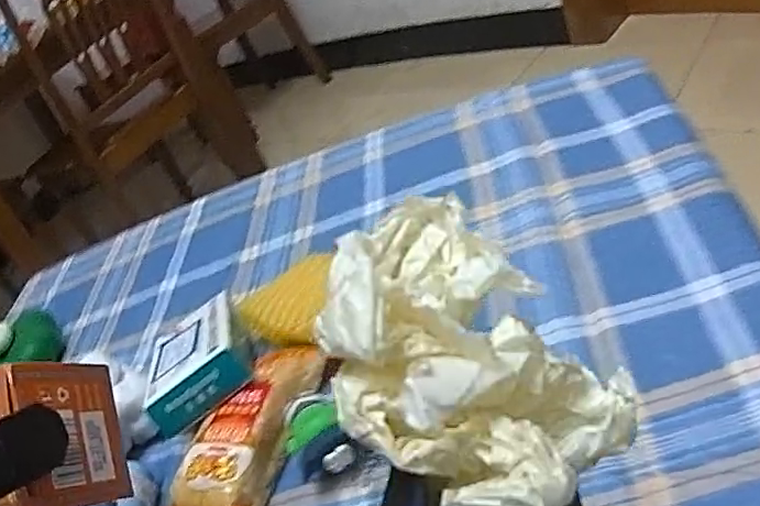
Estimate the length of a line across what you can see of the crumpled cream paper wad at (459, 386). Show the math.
Real span: about 5.9 cm
Opposite edges: (332, 258), (571, 498)
Span in pixels = sqrt((571 - 332)^2 + (498 - 258)^2) = 339 px
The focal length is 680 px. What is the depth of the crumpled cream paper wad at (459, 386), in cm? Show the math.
Distance from the camera = focal length * real span / span in pixels = 680 * 5.9 / 339 = 11.8 cm
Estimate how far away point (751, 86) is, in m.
1.433
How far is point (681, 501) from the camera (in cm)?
20.1
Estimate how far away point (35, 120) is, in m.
2.271
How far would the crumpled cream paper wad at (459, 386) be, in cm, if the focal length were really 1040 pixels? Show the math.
Distance from the camera = focal length * real span / span in pixels = 1040 * 5.9 / 339 = 18.1 cm
